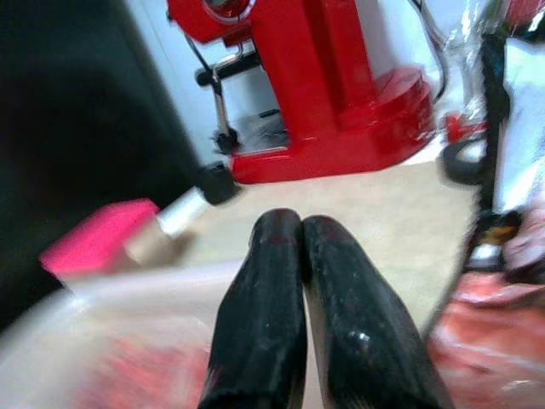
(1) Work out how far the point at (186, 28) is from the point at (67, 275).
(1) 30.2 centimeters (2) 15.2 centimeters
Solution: (1) 30.2 centimeters
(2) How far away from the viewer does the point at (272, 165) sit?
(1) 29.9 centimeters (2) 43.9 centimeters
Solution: (2) 43.9 centimeters
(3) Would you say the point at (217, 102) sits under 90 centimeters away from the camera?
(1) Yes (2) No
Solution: (1) Yes
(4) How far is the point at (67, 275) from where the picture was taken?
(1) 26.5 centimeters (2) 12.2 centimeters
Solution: (1) 26.5 centimeters
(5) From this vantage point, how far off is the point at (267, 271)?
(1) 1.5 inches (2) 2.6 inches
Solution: (2) 2.6 inches
